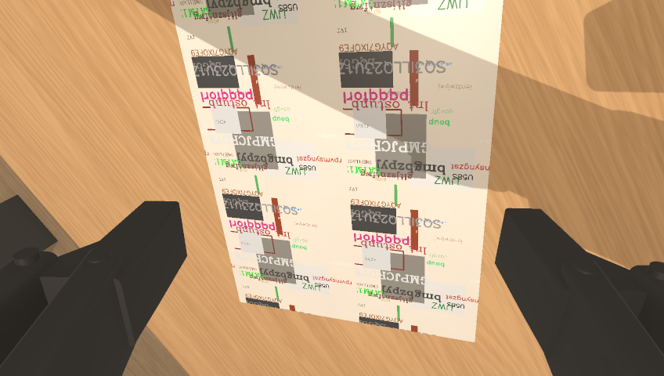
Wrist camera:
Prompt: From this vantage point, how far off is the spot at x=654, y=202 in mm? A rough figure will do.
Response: 256 mm

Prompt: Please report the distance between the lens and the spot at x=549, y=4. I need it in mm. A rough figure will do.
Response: 228 mm

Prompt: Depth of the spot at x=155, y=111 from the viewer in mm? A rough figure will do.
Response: 341 mm

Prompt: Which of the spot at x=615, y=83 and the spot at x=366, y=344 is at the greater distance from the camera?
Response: The spot at x=366, y=344

